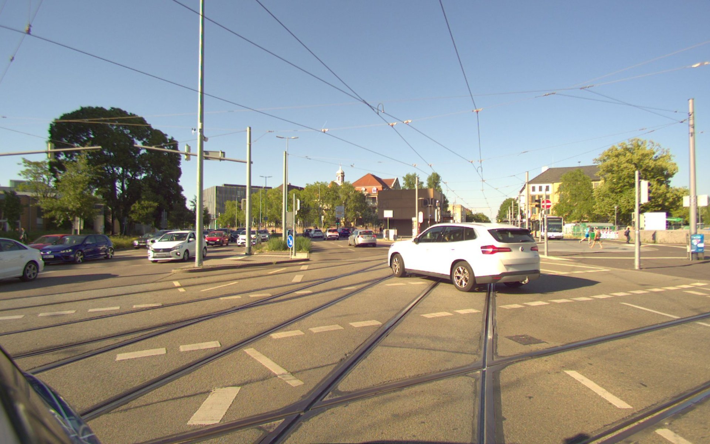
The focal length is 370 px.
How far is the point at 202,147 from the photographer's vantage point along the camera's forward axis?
552 inches

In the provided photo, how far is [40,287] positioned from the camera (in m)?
10.7

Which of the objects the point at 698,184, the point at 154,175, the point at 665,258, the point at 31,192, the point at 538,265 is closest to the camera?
the point at 538,265

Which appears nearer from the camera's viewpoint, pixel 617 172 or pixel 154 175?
pixel 154 175

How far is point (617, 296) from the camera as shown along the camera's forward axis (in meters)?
8.54

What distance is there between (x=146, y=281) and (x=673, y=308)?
13.4 m

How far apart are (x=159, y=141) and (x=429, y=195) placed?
42.3 metres

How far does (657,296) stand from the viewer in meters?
8.53

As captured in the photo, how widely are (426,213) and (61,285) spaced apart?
5178cm

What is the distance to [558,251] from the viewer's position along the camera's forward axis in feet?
27.2

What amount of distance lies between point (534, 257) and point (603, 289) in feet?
11.8

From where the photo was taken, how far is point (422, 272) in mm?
10199

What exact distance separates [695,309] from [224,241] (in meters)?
32.9

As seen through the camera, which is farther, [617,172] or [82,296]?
[617,172]

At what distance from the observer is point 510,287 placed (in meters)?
7.77

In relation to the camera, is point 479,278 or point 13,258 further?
point 13,258

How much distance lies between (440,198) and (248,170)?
4502 cm

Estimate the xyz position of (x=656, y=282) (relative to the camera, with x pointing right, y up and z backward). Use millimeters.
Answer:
(9060, -1762, -10896)

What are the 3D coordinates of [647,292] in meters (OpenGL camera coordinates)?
(7.54, -1.75, -9.34)

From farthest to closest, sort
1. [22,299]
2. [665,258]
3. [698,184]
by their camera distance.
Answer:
[665,258]
[698,184]
[22,299]

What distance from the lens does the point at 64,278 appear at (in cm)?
1335

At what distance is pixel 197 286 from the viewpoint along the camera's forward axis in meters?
10.4

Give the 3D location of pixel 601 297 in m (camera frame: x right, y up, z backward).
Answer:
(5.80, -1.71, -8.49)
